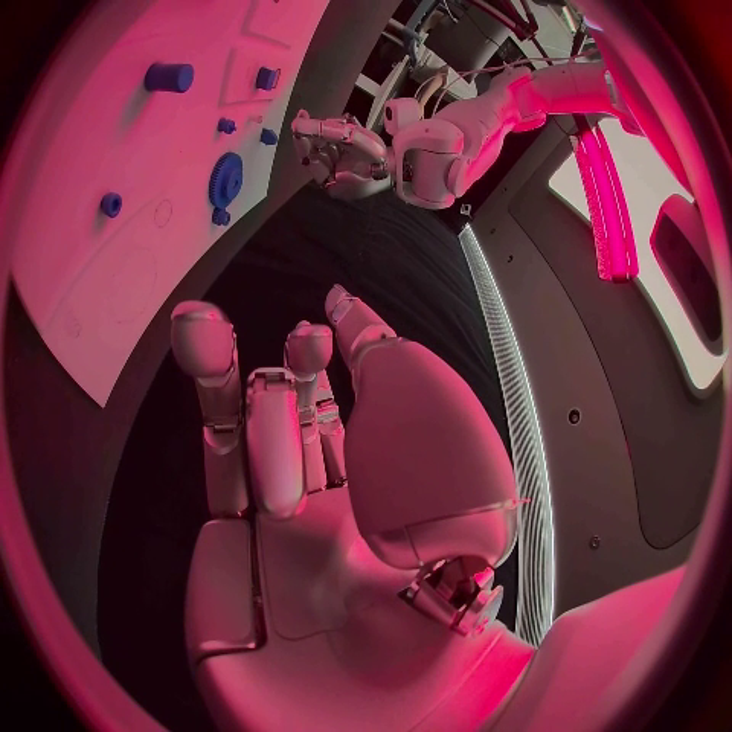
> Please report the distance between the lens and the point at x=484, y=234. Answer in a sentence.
I'd say 2.20 m.
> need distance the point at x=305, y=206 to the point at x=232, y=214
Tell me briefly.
Somewhere around 1.00 m.
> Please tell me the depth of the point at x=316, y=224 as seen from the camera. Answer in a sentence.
I'd say 1.04 m.
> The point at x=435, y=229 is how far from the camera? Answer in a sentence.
The camera is 2.15 m from the point at x=435, y=229.
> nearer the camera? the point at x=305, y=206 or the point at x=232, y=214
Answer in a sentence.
The point at x=232, y=214 is closer.
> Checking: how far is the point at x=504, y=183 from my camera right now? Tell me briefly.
Close to 2.00 m.
